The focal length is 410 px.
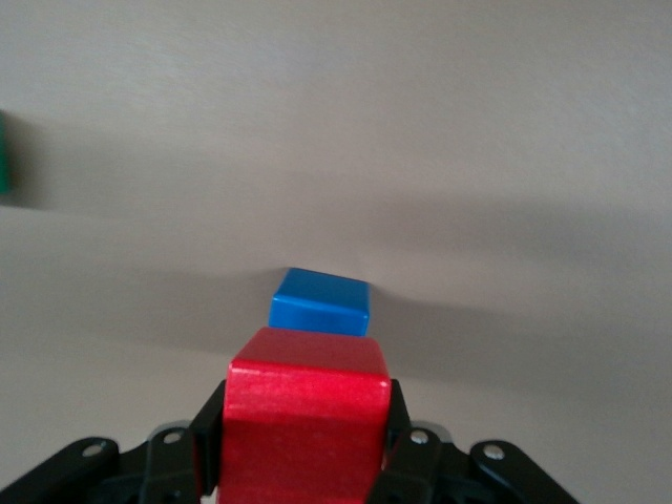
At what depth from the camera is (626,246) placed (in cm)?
23.3

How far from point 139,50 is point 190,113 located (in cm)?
4.2

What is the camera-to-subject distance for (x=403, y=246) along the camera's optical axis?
0.241m

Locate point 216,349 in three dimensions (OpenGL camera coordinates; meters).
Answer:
(-0.081, -0.063, -0.268)

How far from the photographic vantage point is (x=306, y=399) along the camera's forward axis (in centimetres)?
13.4

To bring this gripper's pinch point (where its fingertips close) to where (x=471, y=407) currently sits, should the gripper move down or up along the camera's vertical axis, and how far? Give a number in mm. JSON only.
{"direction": "down", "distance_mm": 43}

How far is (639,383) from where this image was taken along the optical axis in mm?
256

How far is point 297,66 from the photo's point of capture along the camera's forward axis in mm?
218

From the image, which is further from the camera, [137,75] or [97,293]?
[97,293]

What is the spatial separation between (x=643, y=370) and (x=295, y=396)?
240 mm

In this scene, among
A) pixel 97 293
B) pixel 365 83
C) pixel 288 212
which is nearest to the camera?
pixel 365 83

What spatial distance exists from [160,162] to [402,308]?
16.9 centimetres

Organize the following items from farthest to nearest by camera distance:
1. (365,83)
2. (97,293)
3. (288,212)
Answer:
(97,293) → (288,212) → (365,83)

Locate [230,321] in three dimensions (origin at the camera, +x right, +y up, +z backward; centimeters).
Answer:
(-7.0, -4.4, -26.2)

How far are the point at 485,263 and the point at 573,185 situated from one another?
0.064 metres

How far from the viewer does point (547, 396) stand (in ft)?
0.862

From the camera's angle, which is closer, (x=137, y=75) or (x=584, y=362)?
(x=137, y=75)

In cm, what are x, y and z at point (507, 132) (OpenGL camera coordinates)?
(9.2, 6.6, -22.1)

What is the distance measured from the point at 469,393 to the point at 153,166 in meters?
0.243

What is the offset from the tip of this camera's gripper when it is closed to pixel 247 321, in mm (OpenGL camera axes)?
(-48, 16, -97)

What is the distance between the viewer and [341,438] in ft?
0.442

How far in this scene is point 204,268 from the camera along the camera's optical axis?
253 mm

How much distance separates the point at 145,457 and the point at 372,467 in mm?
71

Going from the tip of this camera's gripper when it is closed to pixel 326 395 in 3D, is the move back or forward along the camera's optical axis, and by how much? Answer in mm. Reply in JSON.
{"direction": "back", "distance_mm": 29}

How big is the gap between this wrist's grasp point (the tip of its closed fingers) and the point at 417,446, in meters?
0.063

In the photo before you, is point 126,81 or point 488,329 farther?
point 488,329

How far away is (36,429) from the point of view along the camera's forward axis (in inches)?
11.64
